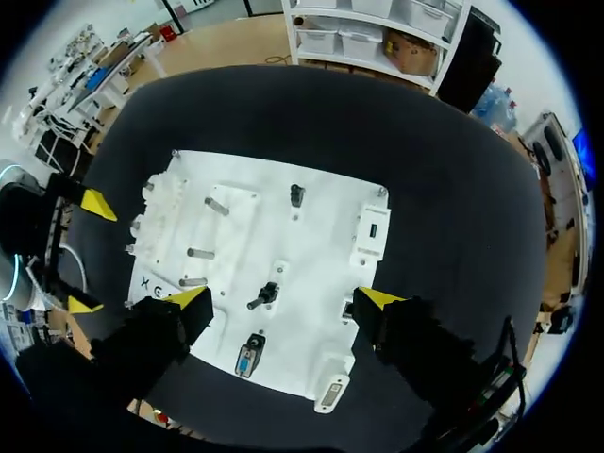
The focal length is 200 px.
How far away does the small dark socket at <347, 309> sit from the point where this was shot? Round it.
16 cm.

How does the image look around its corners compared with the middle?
The corners are darkened by a round lens border, while the middle is well lit.

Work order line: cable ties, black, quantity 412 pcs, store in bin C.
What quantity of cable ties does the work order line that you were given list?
412 pcs

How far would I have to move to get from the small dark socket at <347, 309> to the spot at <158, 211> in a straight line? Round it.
24 cm.

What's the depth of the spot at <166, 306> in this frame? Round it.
7 cm.

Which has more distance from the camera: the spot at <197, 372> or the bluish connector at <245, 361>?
The spot at <197, 372>.

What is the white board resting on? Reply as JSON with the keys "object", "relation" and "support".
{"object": "white board", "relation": "on", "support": "black table"}

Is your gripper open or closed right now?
It is open.

